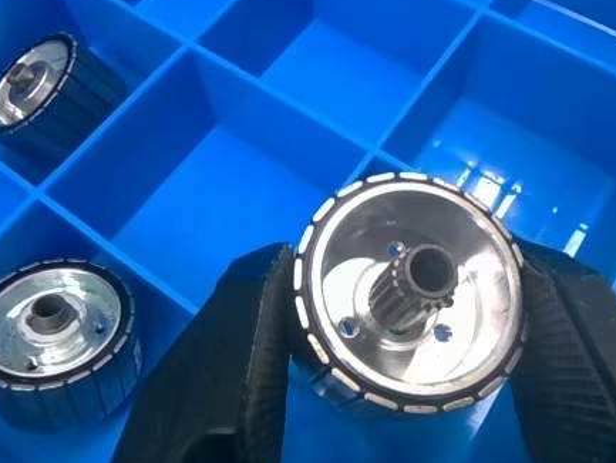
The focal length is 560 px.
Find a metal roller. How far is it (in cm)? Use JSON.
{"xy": [407, 284], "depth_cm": 8.3}
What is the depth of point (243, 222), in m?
0.153
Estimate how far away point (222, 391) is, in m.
0.065
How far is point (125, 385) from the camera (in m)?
0.126
